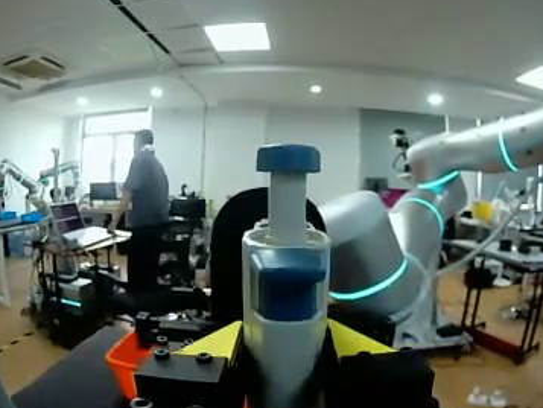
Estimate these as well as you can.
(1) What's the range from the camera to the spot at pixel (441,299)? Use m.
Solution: Approximately 3.049m
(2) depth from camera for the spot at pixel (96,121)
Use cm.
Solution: Approximately 552.9cm
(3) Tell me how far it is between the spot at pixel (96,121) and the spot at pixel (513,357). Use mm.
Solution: Approximately 6992mm
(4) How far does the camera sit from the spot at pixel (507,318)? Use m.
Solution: Approximately 2.331m
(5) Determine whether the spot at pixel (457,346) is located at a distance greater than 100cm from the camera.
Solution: Yes
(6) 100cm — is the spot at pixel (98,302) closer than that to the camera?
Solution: No
